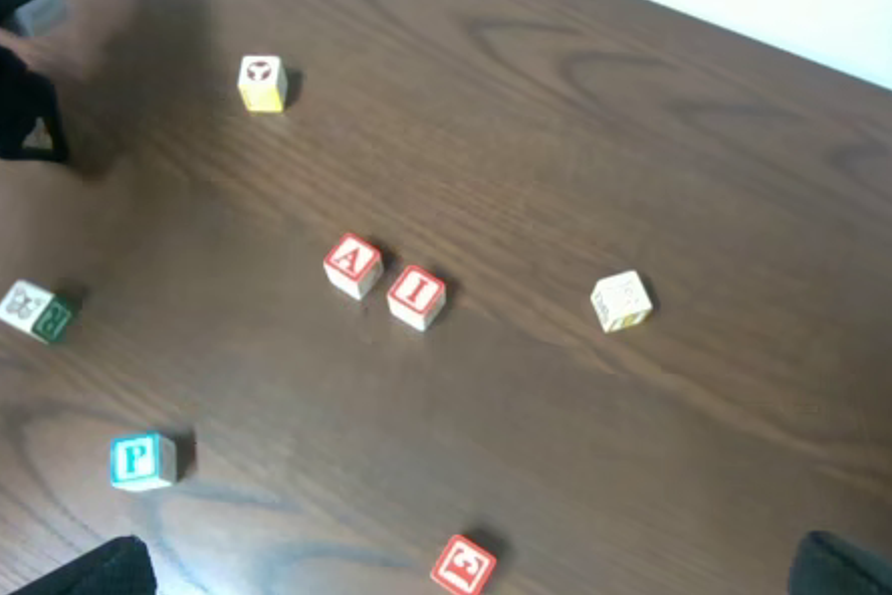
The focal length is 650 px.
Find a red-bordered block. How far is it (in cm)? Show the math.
Pixel: (465, 563)
Edge pixels: (450, 589), (478, 547)
Size in pixels = √((478 - 450)² + (589 - 547)²) = 50 px
True size ≈ 3.0 cm
Distance from the camera = focal length · true size / size in pixels = 650 · 3.0 / 50 = 39.0 cm
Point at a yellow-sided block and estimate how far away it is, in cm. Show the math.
Pixel: (264, 81)
Edge pixels: (262, 57), (262, 111)
Size in pixels = 111 - 57 = 54 px
True size ≈ 4.2 cm
Distance from the camera = focal length · true size / size in pixels = 650 · 4.2 / 54 = 50.6 cm
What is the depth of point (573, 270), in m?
0.497
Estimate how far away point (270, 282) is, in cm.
49.0
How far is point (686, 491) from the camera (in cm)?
44.1
